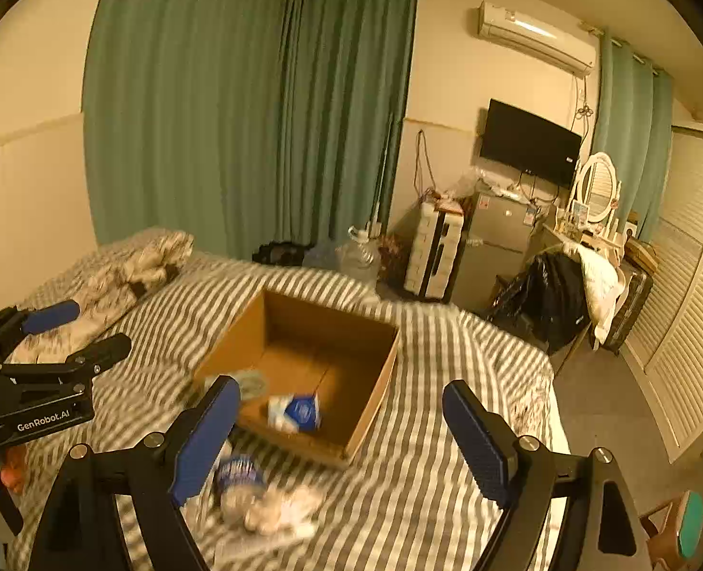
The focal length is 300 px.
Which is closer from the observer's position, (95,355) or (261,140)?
(95,355)

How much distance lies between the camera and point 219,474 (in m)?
0.274

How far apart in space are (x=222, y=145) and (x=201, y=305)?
4.399ft

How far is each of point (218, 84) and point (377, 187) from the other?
4.458 feet

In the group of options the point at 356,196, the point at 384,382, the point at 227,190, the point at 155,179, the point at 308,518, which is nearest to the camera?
the point at 308,518

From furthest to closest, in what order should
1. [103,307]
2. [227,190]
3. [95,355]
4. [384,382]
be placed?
[227,190]
[103,307]
[384,382]
[95,355]

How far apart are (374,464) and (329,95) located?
2.254 meters

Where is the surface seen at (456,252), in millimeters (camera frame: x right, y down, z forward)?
(664, -210, 1773)

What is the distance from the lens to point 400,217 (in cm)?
216.0

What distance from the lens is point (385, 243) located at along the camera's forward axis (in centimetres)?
197.1

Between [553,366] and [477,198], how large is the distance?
1.099 m

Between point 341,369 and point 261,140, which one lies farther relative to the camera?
point 261,140

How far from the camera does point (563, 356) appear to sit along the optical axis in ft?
4.595

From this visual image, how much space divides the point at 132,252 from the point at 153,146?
0.723 m

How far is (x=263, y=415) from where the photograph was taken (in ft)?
1.253

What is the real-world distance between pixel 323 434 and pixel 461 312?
1.361 feet

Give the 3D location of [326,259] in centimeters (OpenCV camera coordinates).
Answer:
(-16.0, -16.7, 187.8)

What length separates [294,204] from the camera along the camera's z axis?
91.56 inches

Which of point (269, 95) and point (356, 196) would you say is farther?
point (356, 196)

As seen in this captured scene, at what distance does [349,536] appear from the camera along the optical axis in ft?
0.705

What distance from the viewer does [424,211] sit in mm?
1668

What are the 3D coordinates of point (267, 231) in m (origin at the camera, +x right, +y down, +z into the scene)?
(-0.678, -0.443, 2.291)

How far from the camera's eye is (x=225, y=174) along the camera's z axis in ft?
5.109
